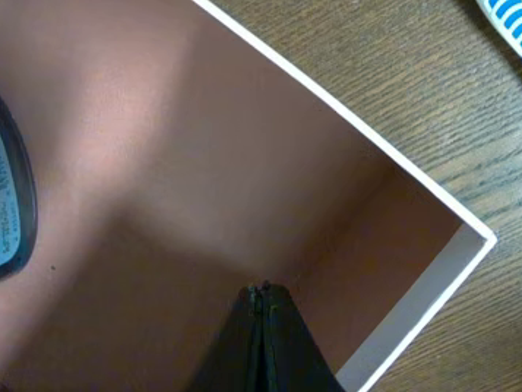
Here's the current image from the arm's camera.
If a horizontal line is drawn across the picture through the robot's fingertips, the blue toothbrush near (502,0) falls above it.
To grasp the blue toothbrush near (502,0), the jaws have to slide right.
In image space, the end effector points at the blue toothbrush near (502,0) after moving up.
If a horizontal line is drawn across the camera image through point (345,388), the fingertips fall above it.
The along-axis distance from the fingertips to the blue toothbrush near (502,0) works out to 0.096 m.
